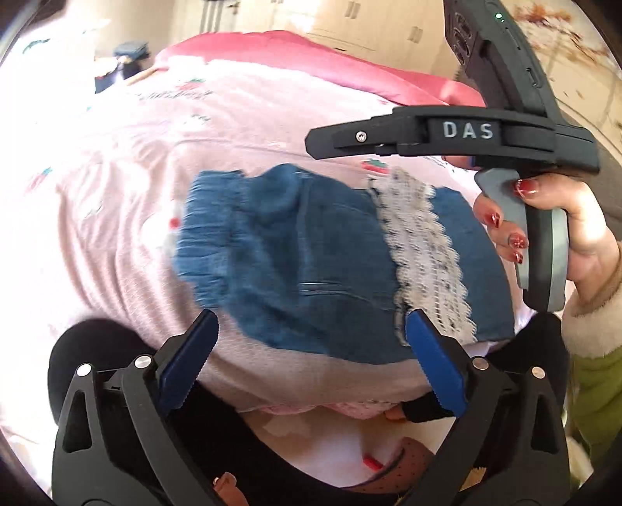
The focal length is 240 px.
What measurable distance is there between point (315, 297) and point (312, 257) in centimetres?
2.8

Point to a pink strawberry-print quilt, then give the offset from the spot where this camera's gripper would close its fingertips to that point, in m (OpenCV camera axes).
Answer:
[136,164], offset (-0.201, -0.132, 0.080)

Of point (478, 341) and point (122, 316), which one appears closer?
point (122, 316)

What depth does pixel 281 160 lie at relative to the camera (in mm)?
285

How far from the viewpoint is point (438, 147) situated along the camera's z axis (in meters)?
0.095

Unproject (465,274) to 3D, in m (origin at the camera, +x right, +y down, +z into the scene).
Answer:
(0.170, 0.029, 0.224)

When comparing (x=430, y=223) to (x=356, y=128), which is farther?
(x=430, y=223)

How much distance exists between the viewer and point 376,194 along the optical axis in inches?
10.04

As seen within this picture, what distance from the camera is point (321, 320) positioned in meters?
0.156

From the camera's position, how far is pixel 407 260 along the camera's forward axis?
8.35 inches

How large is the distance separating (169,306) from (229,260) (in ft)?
0.199

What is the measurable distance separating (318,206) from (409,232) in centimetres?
10.6

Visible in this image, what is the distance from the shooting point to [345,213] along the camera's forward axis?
0.212 meters

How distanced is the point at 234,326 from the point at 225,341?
14 millimetres

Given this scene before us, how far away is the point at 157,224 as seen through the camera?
0.580 feet

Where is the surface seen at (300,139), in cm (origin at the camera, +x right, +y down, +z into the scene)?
(-1.5, -16.5, 33.9)

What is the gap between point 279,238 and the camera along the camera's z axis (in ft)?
0.567

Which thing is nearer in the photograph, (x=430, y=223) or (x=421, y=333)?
(x=421, y=333)
